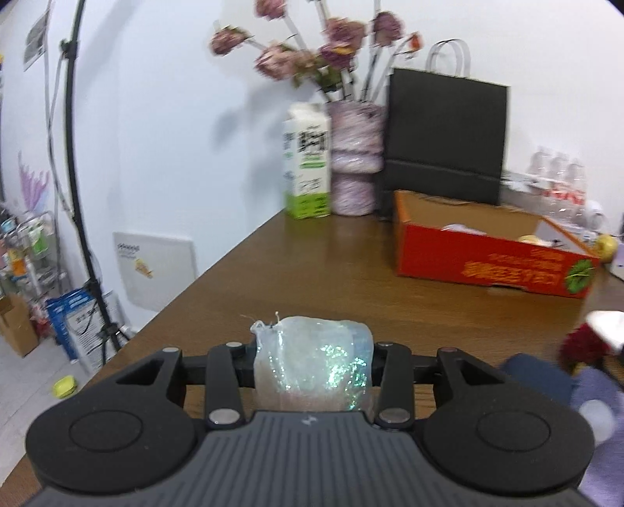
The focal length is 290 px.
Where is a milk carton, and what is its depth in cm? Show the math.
Position in the image: (308, 164)
Opposite edges: (283, 161), (329, 161)
Apparent size = 329 - 283 = 46 px
Real size ≈ 9.2 cm
Distance from the camera = focal length * real size / apparent size = 290 * 9.2 / 46 = 58.0 cm
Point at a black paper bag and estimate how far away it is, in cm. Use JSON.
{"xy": [445, 137], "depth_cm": 49.7}
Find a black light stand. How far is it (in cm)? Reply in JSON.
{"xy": [73, 187], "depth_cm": 46.2}
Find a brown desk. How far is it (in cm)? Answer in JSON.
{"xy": [312, 273], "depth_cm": 36.7}
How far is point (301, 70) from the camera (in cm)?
46.5
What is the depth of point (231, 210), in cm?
80.4
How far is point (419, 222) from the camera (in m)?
0.542
